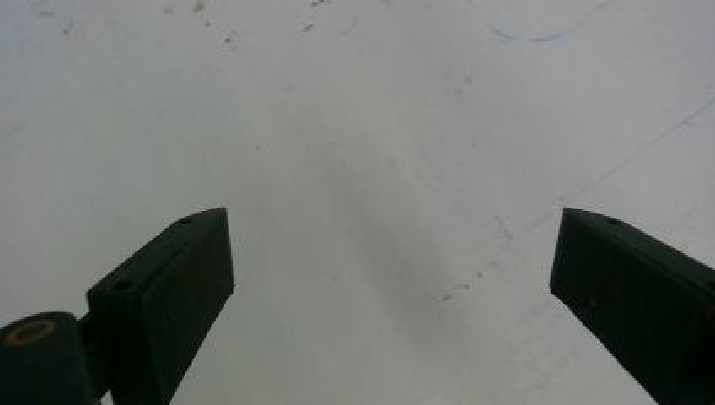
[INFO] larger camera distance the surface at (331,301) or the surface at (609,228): the surface at (331,301)
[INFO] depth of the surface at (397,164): 7.3 inches
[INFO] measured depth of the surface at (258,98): 7.3 inches
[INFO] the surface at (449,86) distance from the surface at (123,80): 6.5 inches
